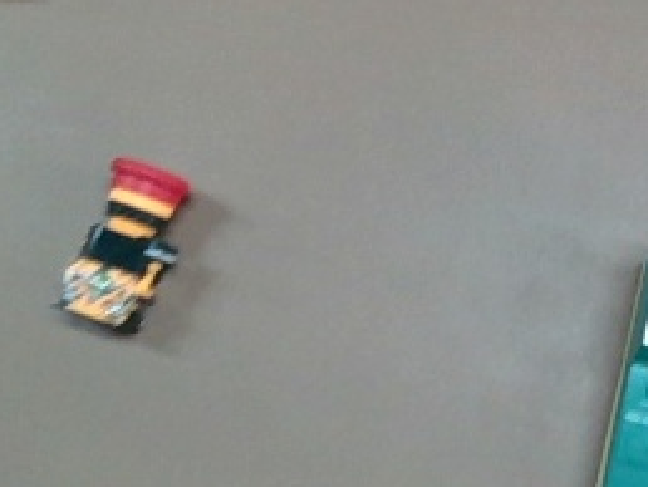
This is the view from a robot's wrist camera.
> Could you check if the spot at [106, 79] is closer to the camera than 40 in? Answer yes or no.
yes
> Determine whether the spot at [61, 239] is positioned at a distance of less than 30 in from the camera. Answer yes or no.
yes
> Can you tell how far the spot at [277, 16] is from the camera? Use inches. Digits only.
19.7
> I want to know how far the spot at [614, 387] is from the camera. Use inches. Digits only.
17.0
